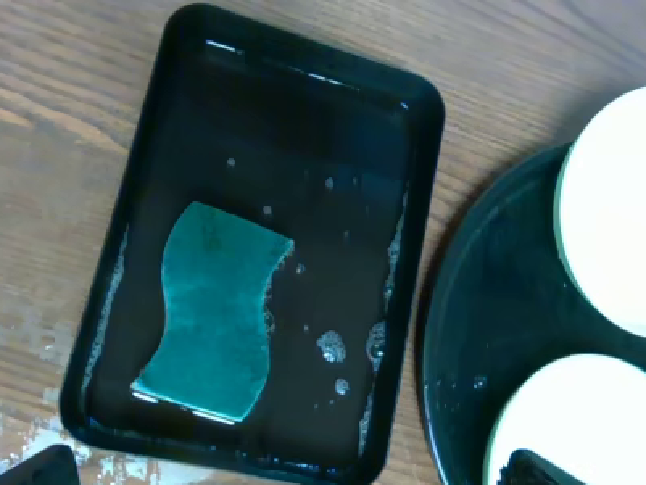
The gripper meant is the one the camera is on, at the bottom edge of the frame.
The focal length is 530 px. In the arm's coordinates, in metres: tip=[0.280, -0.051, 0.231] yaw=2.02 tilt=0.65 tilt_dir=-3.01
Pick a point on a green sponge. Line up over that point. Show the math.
Green sponge: at (207, 371)
Spot straight below the gripper: (201, 404)
Gap right in the image ≈ 0.003 m
Gap up in the image ≈ 0.021 m
Image right, in the arm's axes = (cos(yaw), sin(yaw)) = (cos(2.02), sin(2.02)) = (-0.434, 0.901)
Image up, in the arm's axes = (-sin(yaw), cos(yaw)) = (-0.901, -0.434)
Move = gap right × image right + gap up × image up = 0.003 × (-0.434, 0.901) + 0.021 × (-0.901, -0.434) = (-0.020, -0.006) m
Target = tip + move = (0.280, -0.051) + (-0.020, -0.006) = (0.260, -0.057) m
Distance to move = √((-0.020)² + (-0.006)²) = 0.021 m
Lined up already (within 0.02 m)? 0.021 ≥ 0.02, so no
